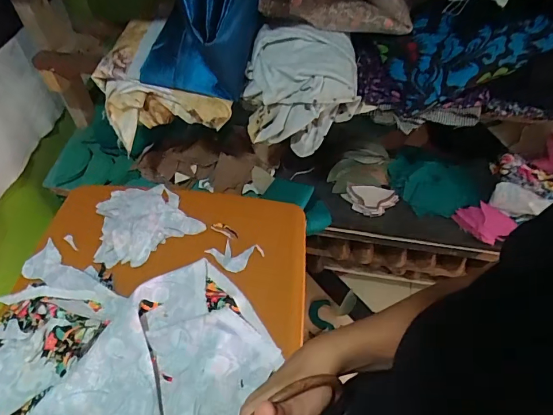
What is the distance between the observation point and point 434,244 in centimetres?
87.8

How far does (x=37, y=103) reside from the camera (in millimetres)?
961

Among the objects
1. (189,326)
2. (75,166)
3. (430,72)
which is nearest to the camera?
(189,326)

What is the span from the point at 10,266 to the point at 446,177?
1050 mm

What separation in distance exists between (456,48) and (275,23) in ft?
0.986

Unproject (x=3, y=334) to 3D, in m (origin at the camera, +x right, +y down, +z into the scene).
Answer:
(-0.422, 0.197, 0.604)

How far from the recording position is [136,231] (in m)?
0.716

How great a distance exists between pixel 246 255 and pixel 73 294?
289mm

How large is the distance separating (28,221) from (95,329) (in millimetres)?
537

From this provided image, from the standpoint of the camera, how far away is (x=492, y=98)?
26.99 inches

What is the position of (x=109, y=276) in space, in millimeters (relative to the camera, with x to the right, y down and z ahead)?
(-286, 117, 675)

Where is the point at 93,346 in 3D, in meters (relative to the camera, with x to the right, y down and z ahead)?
(-0.262, 0.200, 0.565)

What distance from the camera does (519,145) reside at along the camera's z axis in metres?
1.040

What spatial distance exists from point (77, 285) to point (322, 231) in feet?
1.615

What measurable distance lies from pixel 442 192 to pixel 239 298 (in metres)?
0.521

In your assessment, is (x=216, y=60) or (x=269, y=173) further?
(x=269, y=173)

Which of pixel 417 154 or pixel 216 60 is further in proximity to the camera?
pixel 417 154

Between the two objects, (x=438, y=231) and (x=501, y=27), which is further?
(x=438, y=231)

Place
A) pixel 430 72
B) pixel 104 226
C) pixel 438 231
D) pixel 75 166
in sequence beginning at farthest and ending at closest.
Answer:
pixel 75 166 → pixel 438 231 → pixel 104 226 → pixel 430 72

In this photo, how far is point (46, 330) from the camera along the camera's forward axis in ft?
1.977

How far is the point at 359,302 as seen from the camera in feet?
4.565

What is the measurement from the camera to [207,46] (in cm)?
57.8

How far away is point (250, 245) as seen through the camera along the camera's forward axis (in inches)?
27.41
